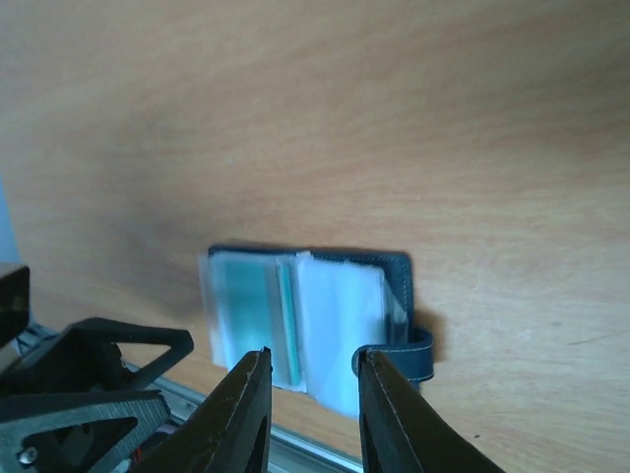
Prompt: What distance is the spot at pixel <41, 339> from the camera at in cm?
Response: 57.6 cm.

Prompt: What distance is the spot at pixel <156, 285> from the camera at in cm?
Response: 35.6 cm.

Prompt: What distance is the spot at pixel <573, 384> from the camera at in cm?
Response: 17.2 cm.

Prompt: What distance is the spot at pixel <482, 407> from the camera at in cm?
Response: 19.9 cm.

